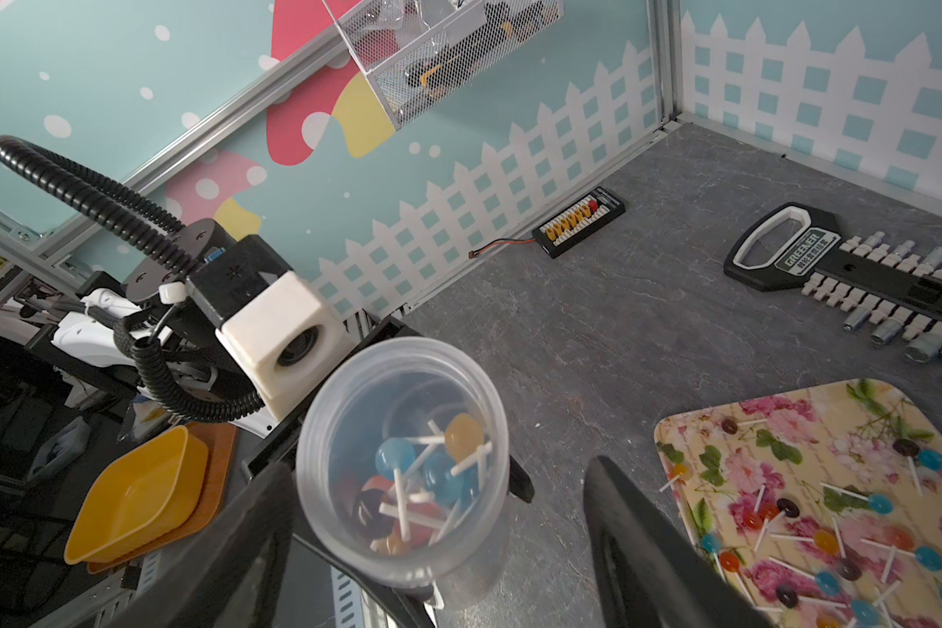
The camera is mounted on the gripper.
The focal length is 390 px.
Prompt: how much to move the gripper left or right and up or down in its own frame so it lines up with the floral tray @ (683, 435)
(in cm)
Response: 27.1 to the right, 24.8 down

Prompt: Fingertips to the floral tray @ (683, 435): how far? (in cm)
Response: 44.0

